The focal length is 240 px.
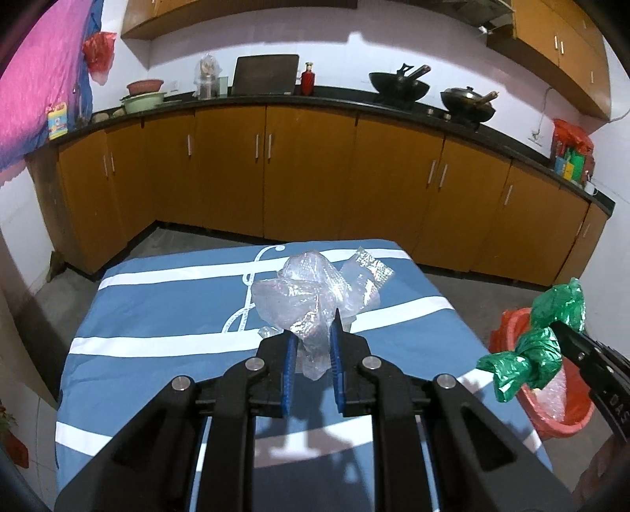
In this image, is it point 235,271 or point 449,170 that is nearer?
point 235,271

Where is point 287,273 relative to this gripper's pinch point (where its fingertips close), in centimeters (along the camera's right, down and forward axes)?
(-1.5, -2.5, 0.4)

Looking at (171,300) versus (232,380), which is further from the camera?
(171,300)

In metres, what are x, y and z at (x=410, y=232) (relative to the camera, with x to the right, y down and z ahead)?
(0.452, -0.112, 1.088)

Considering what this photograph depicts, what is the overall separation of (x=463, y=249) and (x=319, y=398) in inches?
46.03

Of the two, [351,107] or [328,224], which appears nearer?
[351,107]

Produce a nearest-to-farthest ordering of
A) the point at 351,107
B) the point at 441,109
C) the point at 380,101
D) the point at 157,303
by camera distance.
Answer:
1. the point at 157,303
2. the point at 351,107
3. the point at 380,101
4. the point at 441,109

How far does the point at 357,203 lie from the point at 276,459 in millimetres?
1016

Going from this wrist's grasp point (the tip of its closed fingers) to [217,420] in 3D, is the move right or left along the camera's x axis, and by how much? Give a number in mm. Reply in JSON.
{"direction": "left", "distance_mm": 25}

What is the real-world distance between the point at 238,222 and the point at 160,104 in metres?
1.088

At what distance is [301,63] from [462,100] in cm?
96.0

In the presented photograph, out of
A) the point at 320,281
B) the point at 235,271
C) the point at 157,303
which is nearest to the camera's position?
the point at 320,281

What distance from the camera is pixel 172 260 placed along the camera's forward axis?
0.353 metres

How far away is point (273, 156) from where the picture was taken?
0.987 m

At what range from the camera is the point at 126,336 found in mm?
224

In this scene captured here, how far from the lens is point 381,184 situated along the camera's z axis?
3.229 feet

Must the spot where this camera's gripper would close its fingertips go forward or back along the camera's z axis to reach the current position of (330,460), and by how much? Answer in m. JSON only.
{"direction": "forward", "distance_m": 0.024}

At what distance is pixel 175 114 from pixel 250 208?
25.39 inches

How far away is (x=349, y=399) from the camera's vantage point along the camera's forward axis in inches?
2.42

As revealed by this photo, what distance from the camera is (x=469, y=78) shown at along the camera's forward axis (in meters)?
0.986

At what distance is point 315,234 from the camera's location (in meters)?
1.180

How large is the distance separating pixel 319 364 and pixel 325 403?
120 millimetres

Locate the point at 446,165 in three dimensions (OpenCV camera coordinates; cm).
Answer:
(56.4, -38.7, 87.7)

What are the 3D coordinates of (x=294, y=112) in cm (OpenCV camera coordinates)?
(-8.1, -58.6, 86.7)

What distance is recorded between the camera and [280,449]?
0.527 feet

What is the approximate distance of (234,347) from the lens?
0.247 meters

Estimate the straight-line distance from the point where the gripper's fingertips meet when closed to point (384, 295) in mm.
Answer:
228
